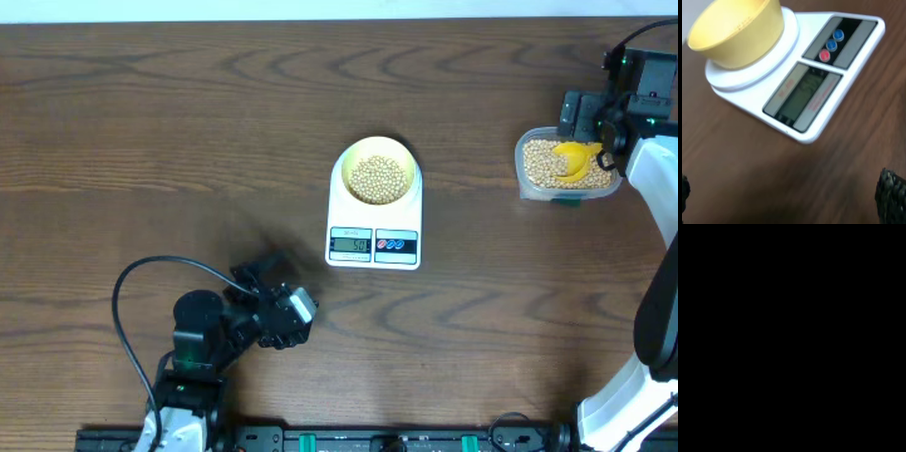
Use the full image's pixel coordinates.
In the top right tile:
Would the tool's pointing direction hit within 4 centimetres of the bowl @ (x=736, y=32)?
no
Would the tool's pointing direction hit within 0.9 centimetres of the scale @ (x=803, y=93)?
no
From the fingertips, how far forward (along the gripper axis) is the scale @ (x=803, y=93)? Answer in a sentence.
Measured along the approach axis, the fingertips are short of the scale @ (x=803, y=93) by 0.114 metres.
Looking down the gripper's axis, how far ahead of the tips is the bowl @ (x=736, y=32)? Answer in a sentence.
For the fingertips to be even with the bowl @ (x=736, y=32), the arm must advance 0.129 metres.
